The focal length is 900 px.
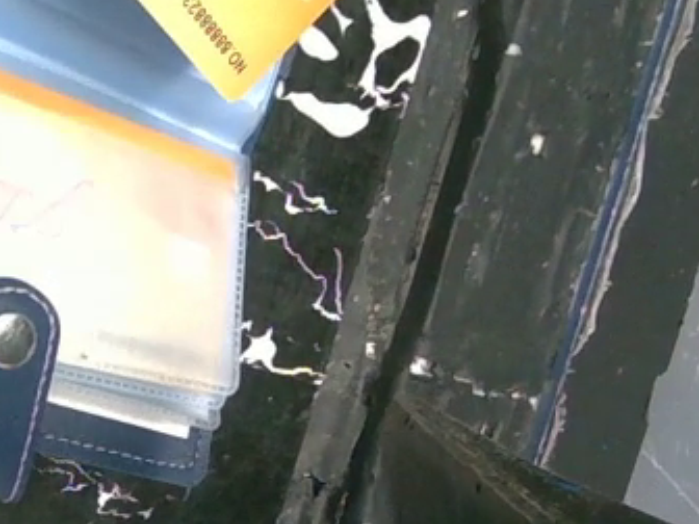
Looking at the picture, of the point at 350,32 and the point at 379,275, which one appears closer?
the point at 350,32

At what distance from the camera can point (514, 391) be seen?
0.994ft

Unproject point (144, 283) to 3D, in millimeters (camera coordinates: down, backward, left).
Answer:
(4, -178, 41)

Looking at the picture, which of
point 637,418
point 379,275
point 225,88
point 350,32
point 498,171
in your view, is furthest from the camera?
point 637,418

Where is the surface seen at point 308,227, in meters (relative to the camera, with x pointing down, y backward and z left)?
(-0.009, -0.239, 0.011)

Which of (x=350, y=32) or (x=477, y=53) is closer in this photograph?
(x=350, y=32)

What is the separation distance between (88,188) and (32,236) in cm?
1.7

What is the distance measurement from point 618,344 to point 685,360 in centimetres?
4.2

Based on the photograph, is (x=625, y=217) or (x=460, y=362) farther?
(x=625, y=217)

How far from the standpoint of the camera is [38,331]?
0.142m

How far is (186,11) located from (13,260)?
0.055 m

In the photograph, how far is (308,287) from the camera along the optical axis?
24.2 centimetres

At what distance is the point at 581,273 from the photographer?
31.5cm

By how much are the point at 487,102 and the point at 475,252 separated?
44mm

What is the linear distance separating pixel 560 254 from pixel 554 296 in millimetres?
13

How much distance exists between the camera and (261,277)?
232 mm

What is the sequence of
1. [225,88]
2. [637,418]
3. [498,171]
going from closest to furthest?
1. [225,88]
2. [498,171]
3. [637,418]

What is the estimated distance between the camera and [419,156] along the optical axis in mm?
265

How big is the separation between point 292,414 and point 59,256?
0.098 meters

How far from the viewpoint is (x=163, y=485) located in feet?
0.722

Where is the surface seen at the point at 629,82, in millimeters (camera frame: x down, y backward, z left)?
(-57, -317, -87)

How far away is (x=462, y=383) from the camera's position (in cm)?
28.9

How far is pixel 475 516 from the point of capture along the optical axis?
11.0 centimetres
